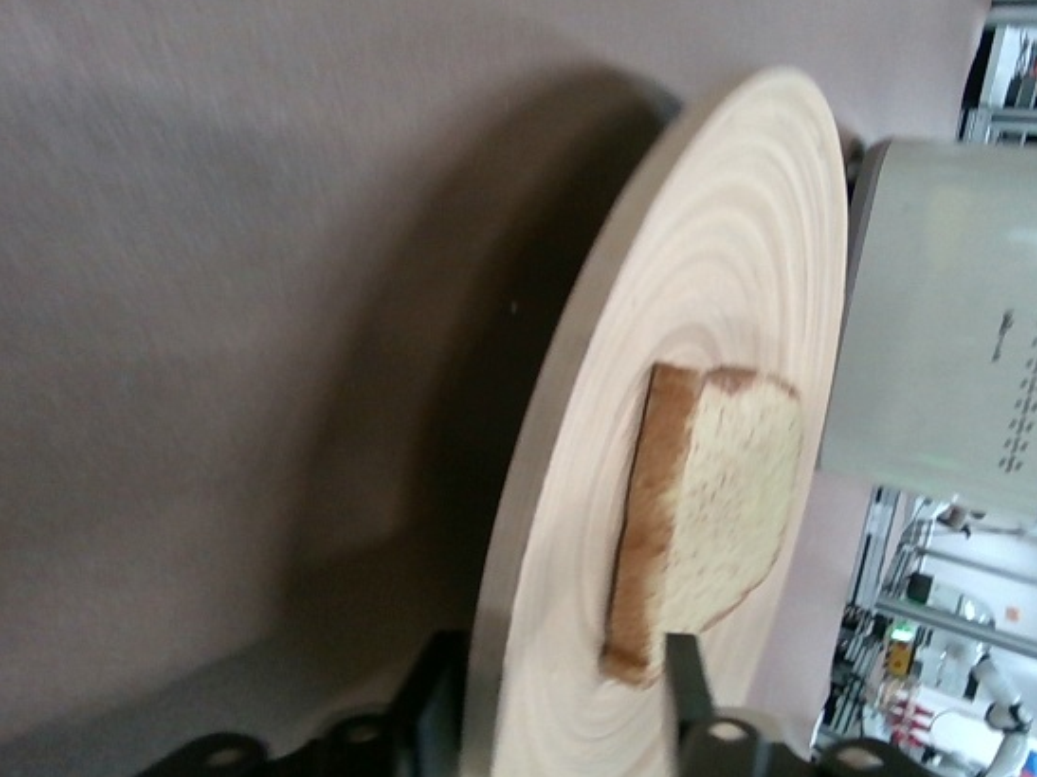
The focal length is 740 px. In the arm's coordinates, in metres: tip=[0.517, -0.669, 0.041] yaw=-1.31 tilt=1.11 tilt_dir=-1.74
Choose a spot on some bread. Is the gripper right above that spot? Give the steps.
Bread: pixel (721, 434)
Spot straight below the gripper: (524, 683)
Error right in the picture ≈ 0.109 m
Error up in the picture ≈ 0.016 m
Picture right, in the arm's axes = (cos(yaw), sin(yaw)) = (cos(-1.31), sin(-1.31)) = (0.258, -0.966)
Picture up, in the arm's axes = (-sin(yaw), cos(yaw)) = (0.966, 0.258)
Move = error right · picture right + error up · picture up = 0.109 · (0.258, -0.966) + 0.016 · (0.966, 0.258) = (0.044, -0.101) m
Goal = tip + move = (0.517, -0.669) + (0.044, -0.101) = (0.561, -0.770) m
Length of the move = √(0.044² + (-0.101)²) = 0.110 m
Lined up (within 0.02 m)? 0.110 ≥ 0.02, so no
